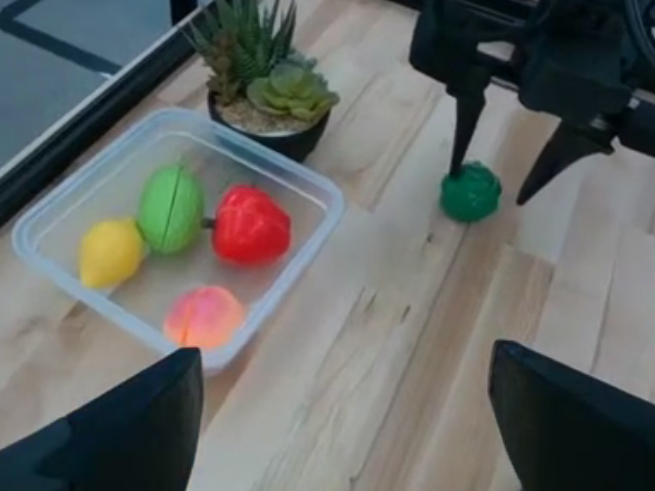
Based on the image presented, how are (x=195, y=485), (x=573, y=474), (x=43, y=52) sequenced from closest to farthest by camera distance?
1. (x=573, y=474)
2. (x=195, y=485)
3. (x=43, y=52)

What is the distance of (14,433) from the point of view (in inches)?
12.89

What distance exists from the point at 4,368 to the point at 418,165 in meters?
0.379

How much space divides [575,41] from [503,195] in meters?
0.170

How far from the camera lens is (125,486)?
2.70 inches

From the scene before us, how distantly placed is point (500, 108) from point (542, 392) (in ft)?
1.802

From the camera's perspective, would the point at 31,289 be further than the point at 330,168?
No

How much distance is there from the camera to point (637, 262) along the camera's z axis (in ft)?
1.595

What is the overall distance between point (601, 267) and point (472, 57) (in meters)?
0.213

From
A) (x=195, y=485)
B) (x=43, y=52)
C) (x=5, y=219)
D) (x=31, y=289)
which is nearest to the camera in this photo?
(x=195, y=485)

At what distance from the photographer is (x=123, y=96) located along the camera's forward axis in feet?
1.672

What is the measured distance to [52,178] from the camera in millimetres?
452

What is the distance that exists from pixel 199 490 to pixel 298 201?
0.248 m

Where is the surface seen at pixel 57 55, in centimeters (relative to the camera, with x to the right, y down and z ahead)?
(-95.8, -67.1, 192.5)

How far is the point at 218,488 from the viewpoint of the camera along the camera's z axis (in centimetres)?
32.6

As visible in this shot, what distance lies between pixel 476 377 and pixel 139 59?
0.426 metres

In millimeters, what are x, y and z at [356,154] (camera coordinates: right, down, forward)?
(26, -83, 522)

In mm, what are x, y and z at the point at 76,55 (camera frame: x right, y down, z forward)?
(-892, -671, 1930)

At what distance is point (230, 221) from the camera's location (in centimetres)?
39.0

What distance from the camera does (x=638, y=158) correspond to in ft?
1.880

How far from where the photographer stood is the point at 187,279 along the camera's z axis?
413 millimetres

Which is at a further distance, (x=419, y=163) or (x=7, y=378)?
(x=419, y=163)
